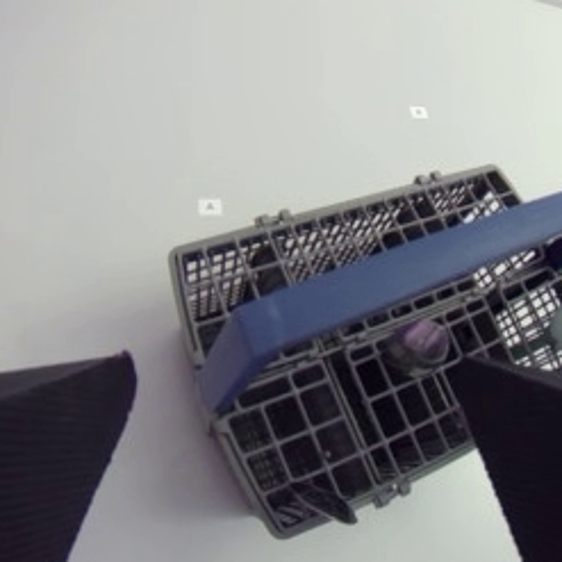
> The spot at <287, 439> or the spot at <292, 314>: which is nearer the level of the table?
The spot at <287, 439> is lower.
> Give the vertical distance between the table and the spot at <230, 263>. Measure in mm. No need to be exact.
It's 113 mm up.
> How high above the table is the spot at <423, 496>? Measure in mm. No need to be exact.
It's 0 mm up.
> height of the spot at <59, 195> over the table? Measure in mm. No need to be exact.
Its height is 0 mm.
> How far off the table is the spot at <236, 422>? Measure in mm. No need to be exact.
It's 119 mm up.
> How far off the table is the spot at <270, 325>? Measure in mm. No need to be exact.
It's 208 mm up.
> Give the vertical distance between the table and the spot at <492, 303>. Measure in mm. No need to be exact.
Its height is 116 mm.
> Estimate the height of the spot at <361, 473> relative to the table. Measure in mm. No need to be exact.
Its height is 116 mm.
